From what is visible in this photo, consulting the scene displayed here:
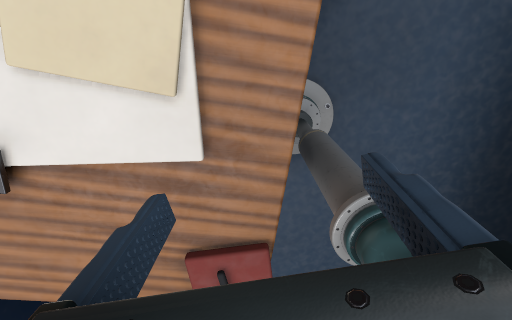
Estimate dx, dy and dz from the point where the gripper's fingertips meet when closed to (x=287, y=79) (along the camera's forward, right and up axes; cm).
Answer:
(39.4, 6.1, 18.2)

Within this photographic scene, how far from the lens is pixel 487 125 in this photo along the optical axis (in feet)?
4.634

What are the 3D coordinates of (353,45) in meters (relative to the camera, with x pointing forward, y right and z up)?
(1.227, 0.449, 0.528)

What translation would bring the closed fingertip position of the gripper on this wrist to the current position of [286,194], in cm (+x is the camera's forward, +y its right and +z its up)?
(136.9, 17.0, -18.0)

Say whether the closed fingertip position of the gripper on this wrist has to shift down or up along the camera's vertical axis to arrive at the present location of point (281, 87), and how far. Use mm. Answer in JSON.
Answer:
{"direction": "up", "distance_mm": 167}

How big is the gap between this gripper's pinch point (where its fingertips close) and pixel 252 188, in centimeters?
49.2

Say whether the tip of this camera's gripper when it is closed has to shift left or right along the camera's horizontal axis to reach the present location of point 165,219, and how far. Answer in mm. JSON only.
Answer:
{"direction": "left", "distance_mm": 54}

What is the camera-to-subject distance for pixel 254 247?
0.686m

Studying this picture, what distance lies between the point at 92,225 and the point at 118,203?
0.097 meters

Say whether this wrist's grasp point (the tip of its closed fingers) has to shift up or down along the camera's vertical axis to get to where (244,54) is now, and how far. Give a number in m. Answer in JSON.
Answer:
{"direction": "up", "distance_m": 0.224}

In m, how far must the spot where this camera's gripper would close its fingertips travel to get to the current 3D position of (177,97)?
0.432

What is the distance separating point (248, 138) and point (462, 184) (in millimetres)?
1561

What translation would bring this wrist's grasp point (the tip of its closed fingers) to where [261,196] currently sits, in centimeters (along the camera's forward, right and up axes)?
(49.9, 1.0, -7.2)

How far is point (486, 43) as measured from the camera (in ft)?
4.103

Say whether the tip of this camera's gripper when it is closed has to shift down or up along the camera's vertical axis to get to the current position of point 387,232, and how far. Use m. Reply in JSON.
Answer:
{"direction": "down", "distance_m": 0.100}

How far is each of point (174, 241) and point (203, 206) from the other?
0.437ft

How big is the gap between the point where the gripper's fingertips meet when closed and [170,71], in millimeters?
417

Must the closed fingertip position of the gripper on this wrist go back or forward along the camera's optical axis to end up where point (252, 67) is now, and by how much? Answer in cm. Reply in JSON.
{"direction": "forward", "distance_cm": 38.2}

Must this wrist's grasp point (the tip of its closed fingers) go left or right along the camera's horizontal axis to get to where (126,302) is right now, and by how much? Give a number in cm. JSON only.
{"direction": "left", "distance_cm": 3.6}

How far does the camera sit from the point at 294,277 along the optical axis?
61mm
